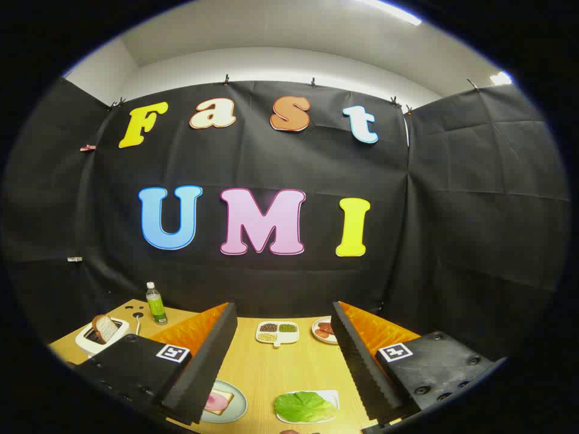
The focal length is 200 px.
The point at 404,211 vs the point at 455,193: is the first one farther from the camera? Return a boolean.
true

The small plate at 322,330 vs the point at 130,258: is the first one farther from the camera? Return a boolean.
false

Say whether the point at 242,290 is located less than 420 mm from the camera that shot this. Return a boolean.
false

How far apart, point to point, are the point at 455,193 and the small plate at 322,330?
about 862 mm

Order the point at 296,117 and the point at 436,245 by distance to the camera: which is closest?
the point at 436,245

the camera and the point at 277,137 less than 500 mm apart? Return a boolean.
false

